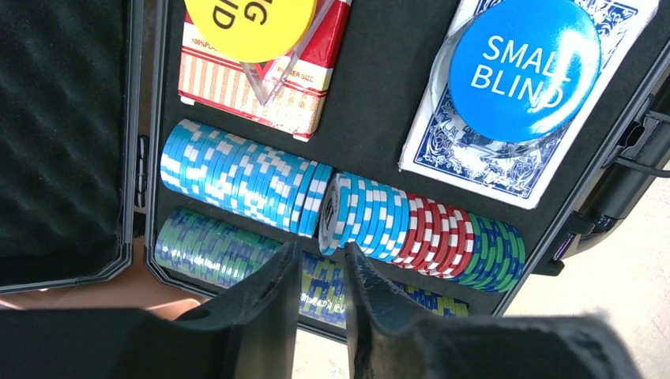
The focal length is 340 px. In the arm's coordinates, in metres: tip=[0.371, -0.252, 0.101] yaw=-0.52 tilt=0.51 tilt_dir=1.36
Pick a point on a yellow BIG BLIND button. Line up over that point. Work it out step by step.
Yellow BIG BLIND button: at (252, 31)
Going straight down, the gripper lands at: (327, 237)
Gap right in the picture: about -0.026 m
Gap up in the picture: about 0.087 m
Picture right, in the arm's axes = (cos(yaw), sin(yaw)) = (cos(-0.52), sin(-0.52)) = (0.868, -0.497)
Picture up, in the arm's axes = (-sin(yaw), cos(yaw)) = (0.497, 0.868)
Move = gap right * picture right + gap up * picture up = -0.026 * (0.868, -0.497) + 0.087 * (0.497, 0.868) = (0.021, 0.088) m
Goal = tip + move = (0.371, -0.252) + (0.021, 0.088) = (0.392, -0.164) m
Distance to move = sqrt(0.021^2 + 0.088^2) = 0.090 m
Lined up before moving (within 0.02 m)? 0.090 >= 0.02, so no
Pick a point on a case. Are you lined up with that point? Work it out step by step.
Case: at (82, 170)
Going straight down, the gripper lands at: (327, 237)
Gap right in the picture: about -0.138 m
Gap up in the picture: about 0.022 m
Picture right, in the arm's axes = (cos(yaw), sin(yaw)) = (cos(-0.52), sin(-0.52)) = (0.868, -0.497)
Picture up, in the arm's axes = (-sin(yaw), cos(yaw)) = (0.497, 0.868)
Move = gap right * picture right + gap up * picture up = -0.138 * (0.868, -0.497) + 0.022 * (0.497, 0.868) = (-0.109, 0.088) m
Goal = tip + move = (0.371, -0.252) + (-0.109, 0.088) = (0.262, -0.164) m
Distance to move = sqrt((-0.109)^2 + 0.088^2) = 0.140 m
Lined up (within 0.02 m)? 0.140 >= 0.02, so no
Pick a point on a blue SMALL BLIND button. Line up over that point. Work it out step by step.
Blue SMALL BLIND button: at (524, 70)
Going straight down, the gripper lands at: (327, 237)
Gap right in the picture: about 0.072 m
Gap up in the picture: about 0.074 m
Picture right, in the arm's axes = (cos(yaw), sin(yaw)) = (cos(-0.52), sin(-0.52)) = (0.868, -0.497)
Picture up, in the arm's axes = (-sin(yaw), cos(yaw)) = (0.497, 0.868)
Move = gap right * picture right + gap up * picture up = 0.072 * (0.868, -0.497) + 0.074 * (0.497, 0.868) = (0.099, 0.028) m
Goal = tip + move = (0.371, -0.252) + (0.099, 0.028) = (0.470, -0.224) m
Distance to move = sqrt(0.099^2 + 0.028^2) = 0.103 m
Lined up before moving (within 0.02 m)? 0.103 >= 0.02, so no
